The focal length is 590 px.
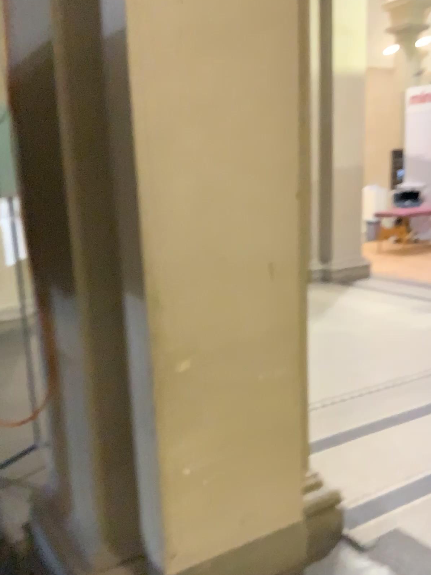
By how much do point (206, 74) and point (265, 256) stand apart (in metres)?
0.58

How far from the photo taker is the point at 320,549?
2.24m

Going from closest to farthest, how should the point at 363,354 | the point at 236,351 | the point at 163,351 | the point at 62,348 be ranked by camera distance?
the point at 163,351
the point at 236,351
the point at 62,348
the point at 363,354

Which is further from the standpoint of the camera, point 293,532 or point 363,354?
point 363,354

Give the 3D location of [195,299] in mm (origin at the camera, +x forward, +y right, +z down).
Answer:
(1796, -61, 37)

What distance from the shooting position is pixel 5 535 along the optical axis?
6.88 feet

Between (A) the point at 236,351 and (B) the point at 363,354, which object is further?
(B) the point at 363,354

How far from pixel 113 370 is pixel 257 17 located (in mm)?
1165

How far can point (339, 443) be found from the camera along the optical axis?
3135mm

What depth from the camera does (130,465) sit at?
198 cm

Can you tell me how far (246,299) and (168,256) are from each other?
12.6 inches

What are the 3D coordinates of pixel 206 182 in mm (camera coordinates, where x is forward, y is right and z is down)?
(1759, -27, -311)

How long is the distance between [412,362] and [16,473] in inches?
122

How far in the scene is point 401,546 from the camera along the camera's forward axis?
226cm

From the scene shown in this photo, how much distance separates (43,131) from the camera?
76.7 inches

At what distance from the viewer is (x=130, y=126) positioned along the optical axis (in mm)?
1629

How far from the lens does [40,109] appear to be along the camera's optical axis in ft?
6.32

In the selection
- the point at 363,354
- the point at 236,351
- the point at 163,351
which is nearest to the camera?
the point at 163,351

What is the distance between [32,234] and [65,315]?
1.15ft

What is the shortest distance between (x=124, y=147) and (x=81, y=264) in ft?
1.25

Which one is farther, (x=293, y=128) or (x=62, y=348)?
(x=62, y=348)

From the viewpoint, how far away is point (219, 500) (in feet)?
6.38

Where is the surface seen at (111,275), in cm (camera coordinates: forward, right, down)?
(181, -32, -4)
